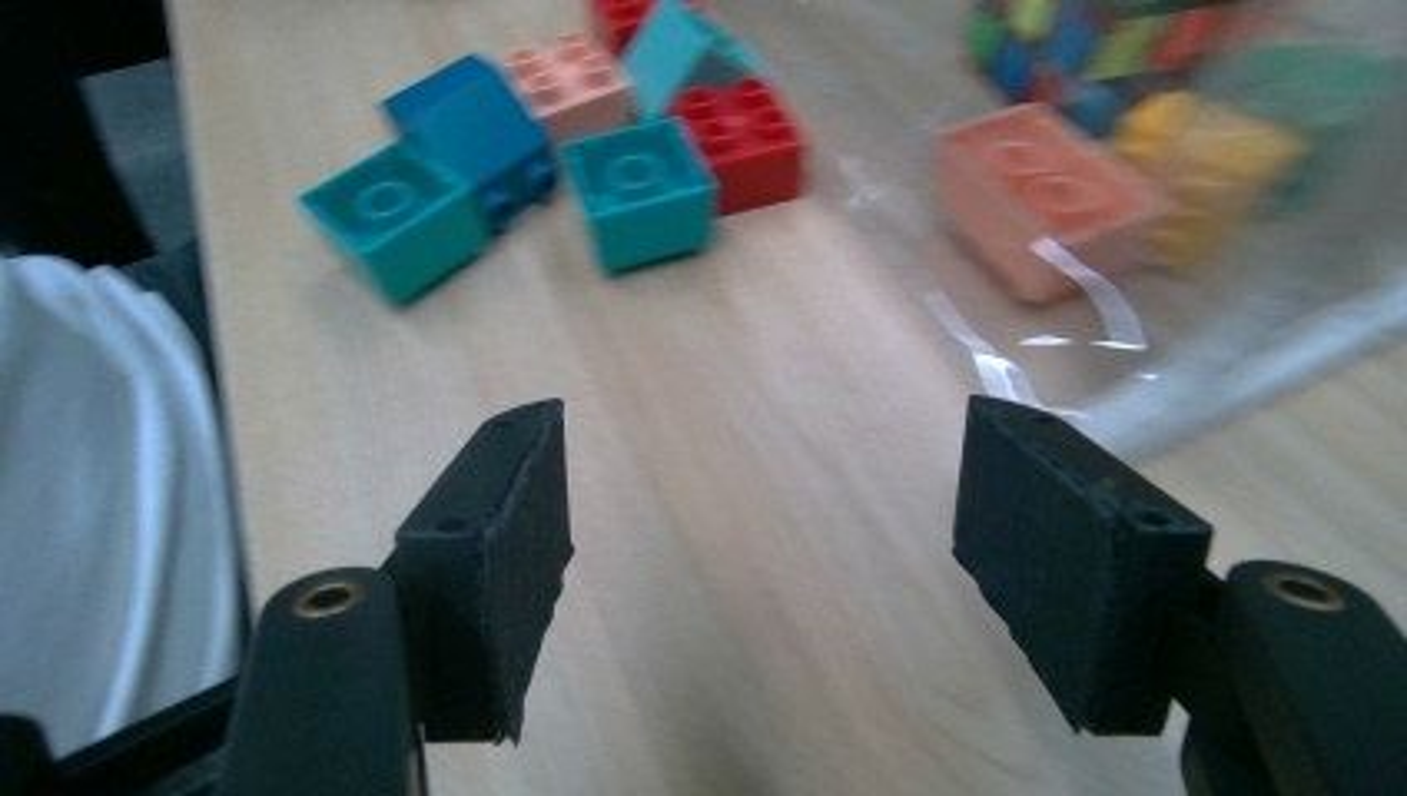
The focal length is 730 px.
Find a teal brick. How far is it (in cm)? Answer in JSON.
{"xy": [396, 213], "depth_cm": 18.0}
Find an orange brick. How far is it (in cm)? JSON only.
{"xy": [569, 74], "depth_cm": 21.4}
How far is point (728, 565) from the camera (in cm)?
14.7
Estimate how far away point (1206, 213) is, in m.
0.17
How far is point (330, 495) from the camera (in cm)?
16.0
